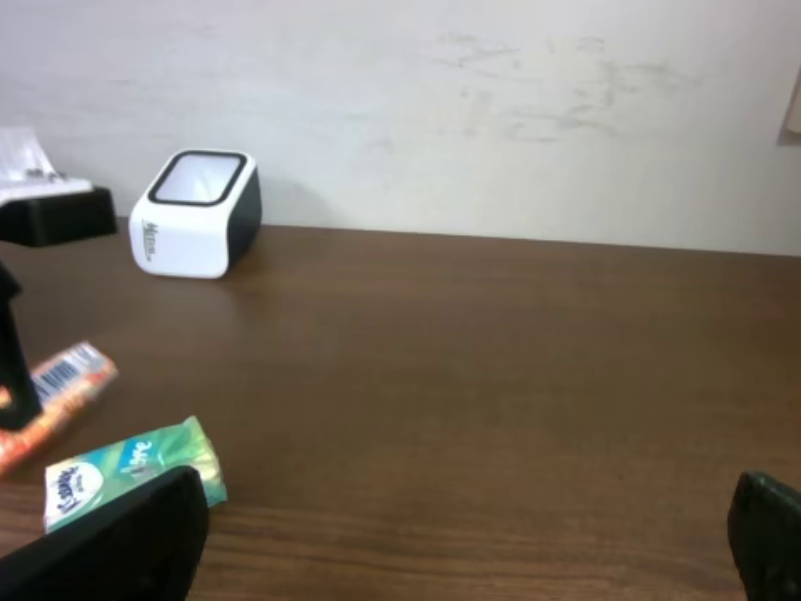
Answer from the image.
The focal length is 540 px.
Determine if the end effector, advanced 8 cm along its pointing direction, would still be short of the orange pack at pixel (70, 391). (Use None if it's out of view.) Yes
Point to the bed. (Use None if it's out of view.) None
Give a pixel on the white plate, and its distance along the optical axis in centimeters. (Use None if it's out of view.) None
